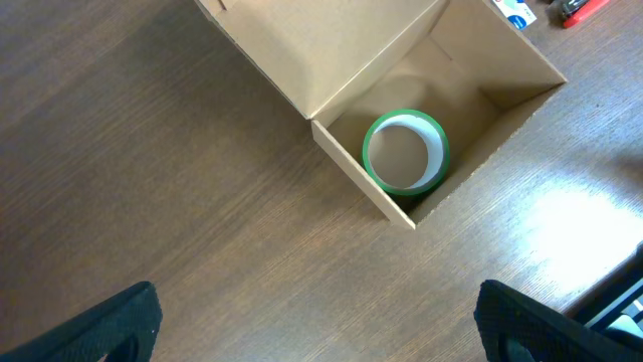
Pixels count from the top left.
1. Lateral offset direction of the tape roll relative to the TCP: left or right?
right
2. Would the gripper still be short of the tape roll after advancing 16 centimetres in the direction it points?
yes
